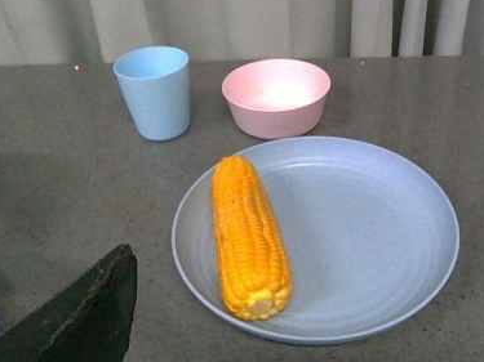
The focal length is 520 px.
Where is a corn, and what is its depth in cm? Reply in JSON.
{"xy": [254, 267], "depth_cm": 33.9}
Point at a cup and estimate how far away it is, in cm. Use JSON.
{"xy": [168, 63], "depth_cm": 55.2}
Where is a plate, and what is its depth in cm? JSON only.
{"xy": [369, 224], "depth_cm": 42.6}
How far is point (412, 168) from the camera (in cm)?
45.0
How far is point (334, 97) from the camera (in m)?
0.618
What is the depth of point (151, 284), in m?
0.381
